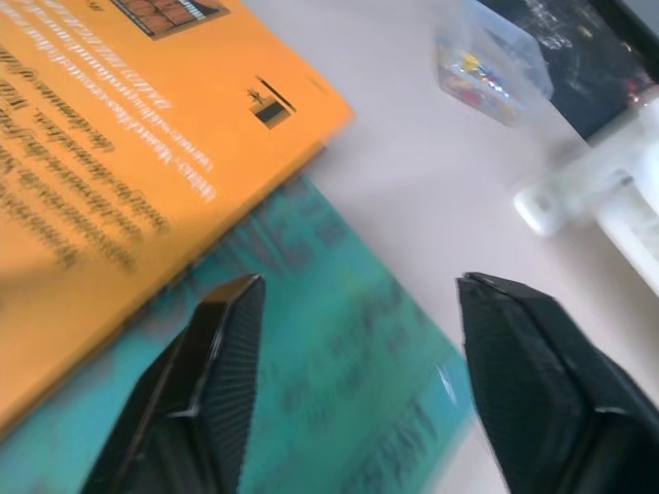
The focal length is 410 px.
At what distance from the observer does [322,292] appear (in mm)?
175

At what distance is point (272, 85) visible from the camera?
0.634 ft

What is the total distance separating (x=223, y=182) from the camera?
150 millimetres

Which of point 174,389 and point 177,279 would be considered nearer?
point 174,389

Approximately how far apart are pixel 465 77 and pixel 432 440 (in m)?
0.353

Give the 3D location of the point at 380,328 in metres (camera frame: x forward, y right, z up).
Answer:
(0.181, 0.025, -0.037)

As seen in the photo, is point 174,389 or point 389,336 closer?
point 174,389

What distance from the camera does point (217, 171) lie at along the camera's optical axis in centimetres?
15.2

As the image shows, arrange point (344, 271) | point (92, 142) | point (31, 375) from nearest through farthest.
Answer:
point (31, 375)
point (92, 142)
point (344, 271)

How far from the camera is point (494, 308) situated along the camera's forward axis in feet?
0.257

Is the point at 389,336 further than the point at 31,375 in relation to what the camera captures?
Yes

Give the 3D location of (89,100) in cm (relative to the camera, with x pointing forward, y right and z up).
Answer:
(14.1, -8.2, 5.1)

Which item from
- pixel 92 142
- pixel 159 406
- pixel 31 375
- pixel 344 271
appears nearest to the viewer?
pixel 159 406

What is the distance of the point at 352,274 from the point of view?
18.9 centimetres

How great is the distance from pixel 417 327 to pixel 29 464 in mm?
149

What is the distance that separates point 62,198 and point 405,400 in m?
0.145

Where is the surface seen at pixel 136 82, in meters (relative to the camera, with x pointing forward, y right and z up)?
(0.156, -0.072, 0.063)

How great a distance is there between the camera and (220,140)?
161mm

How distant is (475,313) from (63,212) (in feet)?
0.376

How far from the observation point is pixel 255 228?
0.167 meters

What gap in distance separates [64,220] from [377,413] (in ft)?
0.420

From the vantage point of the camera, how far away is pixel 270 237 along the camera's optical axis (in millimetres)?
170

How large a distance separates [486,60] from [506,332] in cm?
41.9
